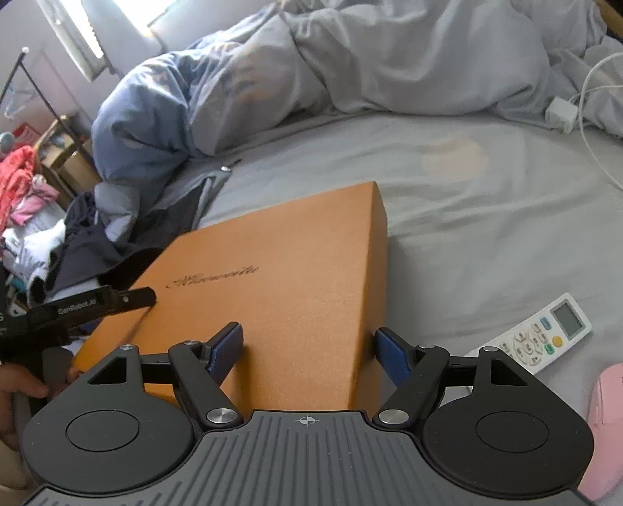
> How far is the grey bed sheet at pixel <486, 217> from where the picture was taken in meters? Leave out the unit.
0.277
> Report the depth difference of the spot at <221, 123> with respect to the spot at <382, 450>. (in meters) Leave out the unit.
0.508
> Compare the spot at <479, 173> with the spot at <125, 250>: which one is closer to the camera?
spot at <479, 173>
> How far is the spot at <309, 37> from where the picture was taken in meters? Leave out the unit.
0.473
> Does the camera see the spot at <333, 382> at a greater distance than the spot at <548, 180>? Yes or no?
no
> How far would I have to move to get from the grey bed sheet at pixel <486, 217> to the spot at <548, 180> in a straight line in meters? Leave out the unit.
0.118
